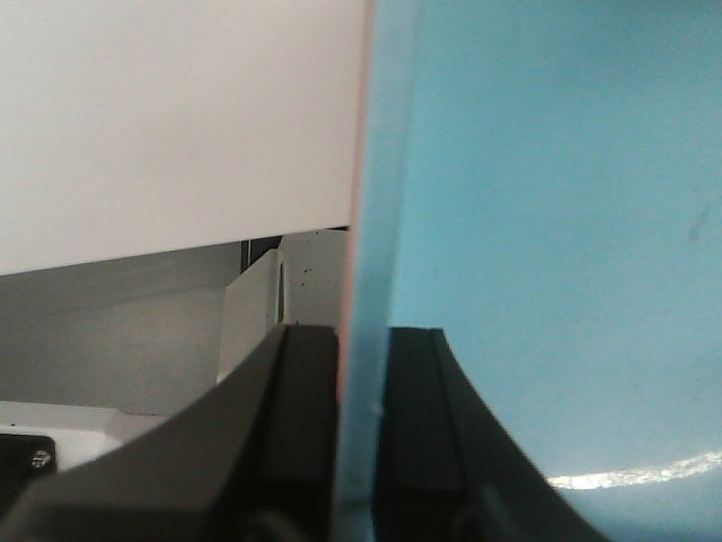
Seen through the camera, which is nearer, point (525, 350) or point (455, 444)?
point (455, 444)

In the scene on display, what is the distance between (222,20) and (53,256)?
15.8 centimetres

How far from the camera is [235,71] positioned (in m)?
0.294

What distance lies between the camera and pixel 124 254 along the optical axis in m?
0.320

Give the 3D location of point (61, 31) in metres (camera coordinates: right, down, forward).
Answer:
(-0.140, -0.106, 0.277)

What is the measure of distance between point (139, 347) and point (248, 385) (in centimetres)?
109.5

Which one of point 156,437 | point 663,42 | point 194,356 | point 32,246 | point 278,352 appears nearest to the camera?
point 156,437

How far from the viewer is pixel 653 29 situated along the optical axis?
163mm

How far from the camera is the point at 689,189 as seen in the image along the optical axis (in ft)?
0.569

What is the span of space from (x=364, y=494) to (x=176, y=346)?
3.542 ft

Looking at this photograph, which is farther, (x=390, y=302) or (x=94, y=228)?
(x=94, y=228)

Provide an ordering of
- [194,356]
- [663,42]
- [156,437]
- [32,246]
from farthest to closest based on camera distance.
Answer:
[194,356] → [32,246] → [663,42] → [156,437]

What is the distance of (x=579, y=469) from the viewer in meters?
0.187

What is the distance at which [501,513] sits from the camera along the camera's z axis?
6.4cm

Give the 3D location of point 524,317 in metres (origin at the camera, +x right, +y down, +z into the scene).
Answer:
(0.057, 0.023, 0.183)

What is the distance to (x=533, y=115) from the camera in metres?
0.169

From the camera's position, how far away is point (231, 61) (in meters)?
0.292

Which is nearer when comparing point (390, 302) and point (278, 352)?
point (278, 352)

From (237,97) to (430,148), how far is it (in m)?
0.159

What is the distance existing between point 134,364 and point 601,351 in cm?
104.4

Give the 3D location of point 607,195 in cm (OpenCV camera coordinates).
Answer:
(8.0, -1.6, 17.5)

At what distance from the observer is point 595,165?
17.2cm

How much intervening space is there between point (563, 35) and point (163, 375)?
1.072 meters
